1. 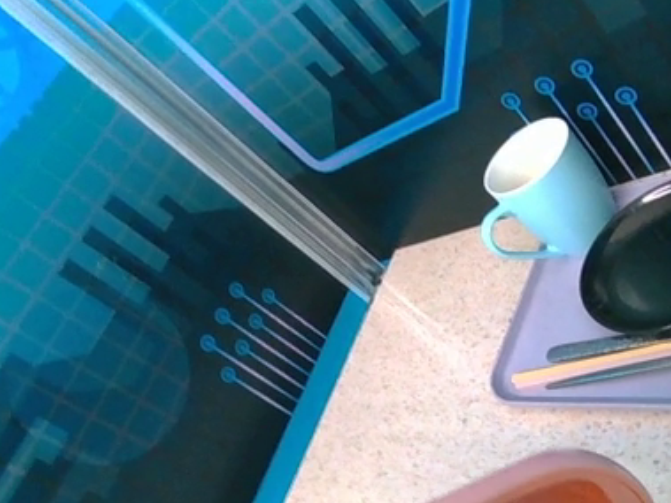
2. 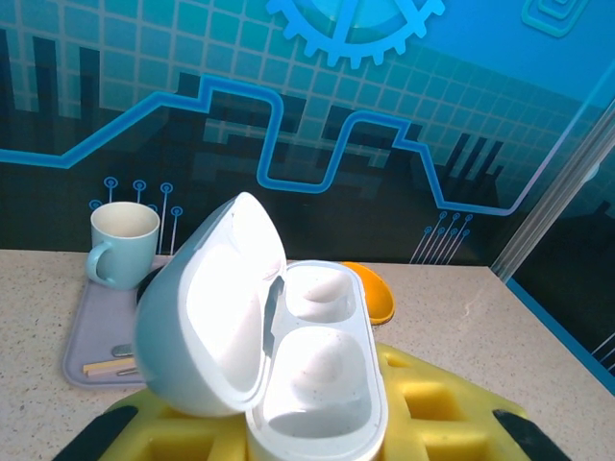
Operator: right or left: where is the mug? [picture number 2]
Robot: left
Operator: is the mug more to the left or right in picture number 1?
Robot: right
